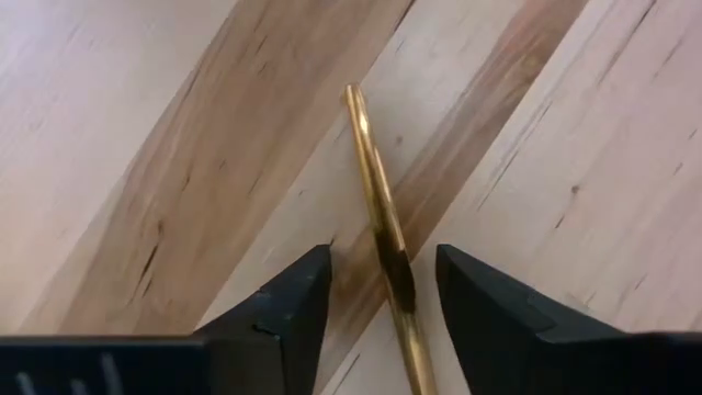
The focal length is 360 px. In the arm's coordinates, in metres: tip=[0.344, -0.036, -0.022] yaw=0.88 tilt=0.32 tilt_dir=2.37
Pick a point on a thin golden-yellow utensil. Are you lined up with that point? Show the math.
Thin golden-yellow utensil: pixel (393, 257)
Going straight down, the gripper lands at: (386, 262)
Gap right in the image ≈ 0.001 m
Gap up in the image ≈ 0.003 m
Image right, in the arm's axes = (cos(yaw), sin(yaw)) = (cos(0.88), sin(0.88)) = (0.637, 0.771)
Image up, in the arm's axes = (-sin(yaw), cos(yaw)) = (-0.771, 0.637)
Move = gap right × image right + gap up × image up = 0.001 × (0.637, 0.771) + 0.003 × (-0.771, 0.637) = (-0.002, 0.003) m
New position = tip + move = (0.344, -0.036) + (-0.002, 0.003) = (0.342, -0.033) m
Distance to move = √((-0.002)² + 0.003²) = 0.004 m
Lined up (within 0.02 m)? 0.004 < 0.02, so yes
